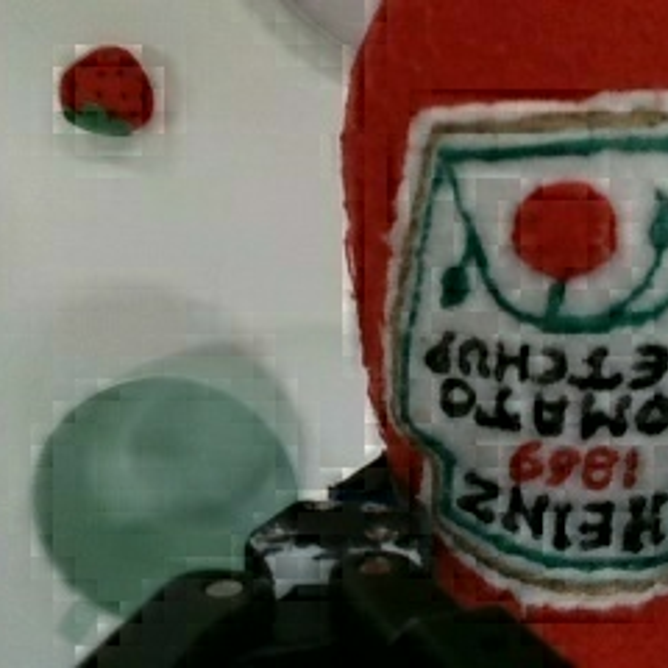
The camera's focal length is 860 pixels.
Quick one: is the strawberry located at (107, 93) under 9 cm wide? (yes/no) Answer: Yes
